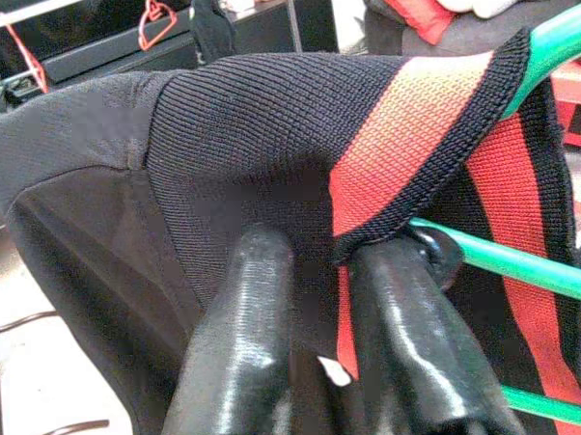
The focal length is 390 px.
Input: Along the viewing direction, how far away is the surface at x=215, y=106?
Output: It's about 8.9 centimeters away.
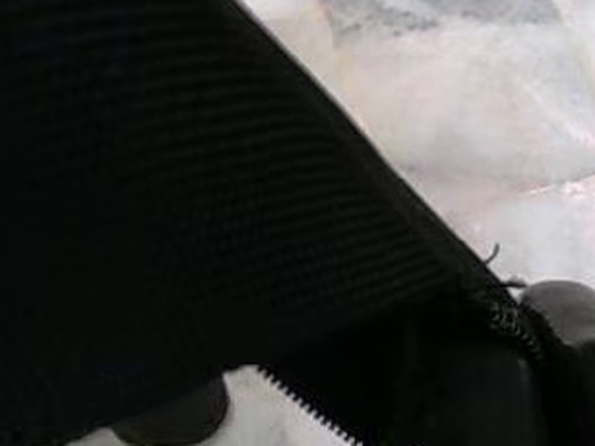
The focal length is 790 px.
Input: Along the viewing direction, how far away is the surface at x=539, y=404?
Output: It's about 6.5 centimeters away.
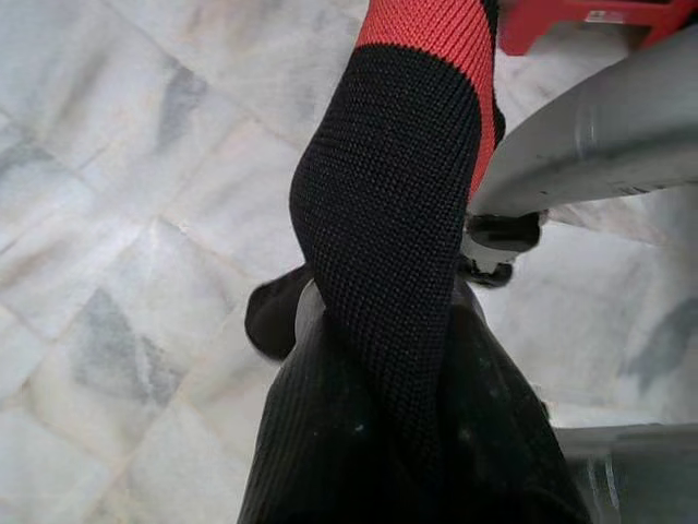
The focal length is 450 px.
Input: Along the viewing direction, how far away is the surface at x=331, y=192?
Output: It's about 6.6 centimeters away.
